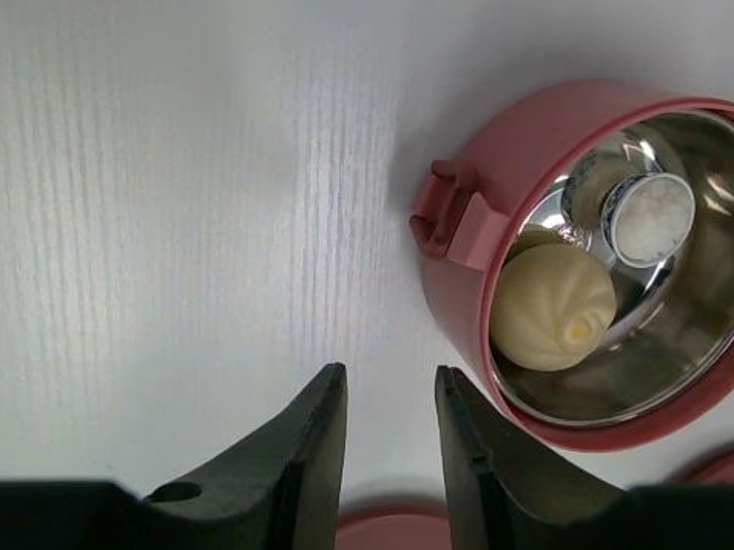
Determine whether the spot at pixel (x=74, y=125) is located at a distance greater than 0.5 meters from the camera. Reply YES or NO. NO
